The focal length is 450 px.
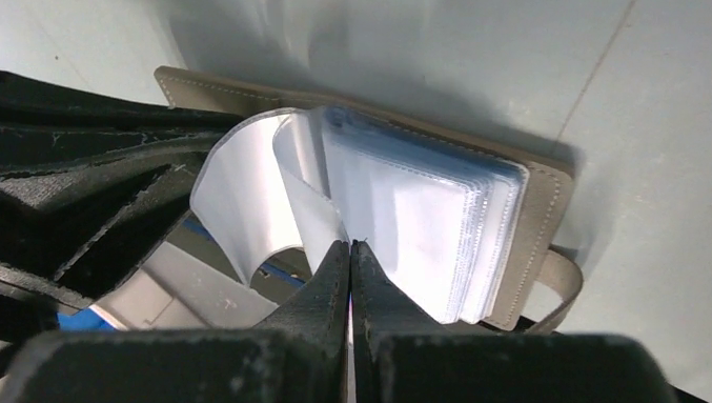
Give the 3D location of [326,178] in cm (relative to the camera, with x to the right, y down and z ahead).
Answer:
(-1.1, -0.8, 16.3)

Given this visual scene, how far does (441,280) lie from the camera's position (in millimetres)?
169

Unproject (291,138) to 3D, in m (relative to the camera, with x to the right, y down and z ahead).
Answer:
(-0.022, -0.022, 0.157)

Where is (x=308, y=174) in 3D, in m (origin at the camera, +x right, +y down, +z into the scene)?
(-0.017, -0.010, 0.163)

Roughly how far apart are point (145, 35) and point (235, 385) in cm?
19.4

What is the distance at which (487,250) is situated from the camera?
15.5 cm

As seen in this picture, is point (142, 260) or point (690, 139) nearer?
point (690, 139)

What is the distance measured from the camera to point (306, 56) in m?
0.148

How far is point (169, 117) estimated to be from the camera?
0.496 feet

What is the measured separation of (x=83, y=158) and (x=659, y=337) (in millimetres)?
195

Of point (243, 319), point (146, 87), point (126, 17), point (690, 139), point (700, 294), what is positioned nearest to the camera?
point (690, 139)

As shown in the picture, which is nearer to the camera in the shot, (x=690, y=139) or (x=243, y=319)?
(x=690, y=139)

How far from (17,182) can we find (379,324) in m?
0.108

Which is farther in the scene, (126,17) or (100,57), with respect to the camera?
(100,57)

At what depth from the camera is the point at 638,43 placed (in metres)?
0.095

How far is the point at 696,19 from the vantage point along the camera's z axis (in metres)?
0.087

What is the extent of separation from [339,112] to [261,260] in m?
0.082

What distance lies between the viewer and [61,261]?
141 millimetres

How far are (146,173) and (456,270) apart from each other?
0.367 feet

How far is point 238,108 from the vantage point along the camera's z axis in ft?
0.605

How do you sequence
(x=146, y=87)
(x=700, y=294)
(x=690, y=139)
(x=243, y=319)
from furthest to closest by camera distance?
(x=243, y=319), (x=146, y=87), (x=700, y=294), (x=690, y=139)

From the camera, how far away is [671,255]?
0.430 ft

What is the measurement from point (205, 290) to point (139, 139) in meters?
0.343
